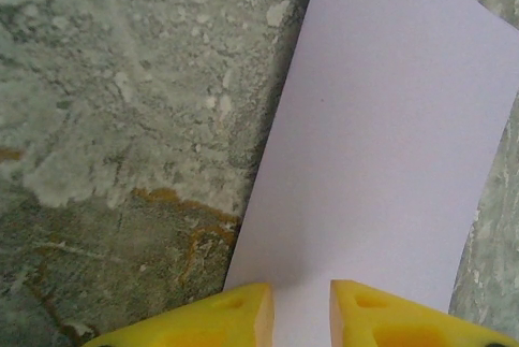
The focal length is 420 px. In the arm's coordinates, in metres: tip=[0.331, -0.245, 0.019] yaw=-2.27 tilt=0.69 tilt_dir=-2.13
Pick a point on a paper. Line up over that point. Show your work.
Paper: pixel (403, 81)
Spot straight below the gripper: (287, 296)
Gap right in the picture ≈ 0.034 m
Gap up in the picture ≈ 0.045 m
Picture right, in the arm's axes = (cos(yaw), sin(yaw)) = (cos(-2.27), sin(-2.27)) = (-0.644, -0.765)
Picture up, in the arm's axes = (-sin(yaw), cos(yaw)) = (0.765, -0.644)
Move = gap right × picture right + gap up × picture up = 0.034 × (-0.644, -0.765) + 0.045 × (0.765, -0.644) = (0.013, -0.055) m
Goal = tip + move = (0.331, -0.245) + (0.013, -0.055) = (0.344, -0.300) m
Length of the move = √(0.013² + (-0.055)²) = 0.057 m
Already lined up (within 0.02 m)? 0.057 ≥ 0.02, so no
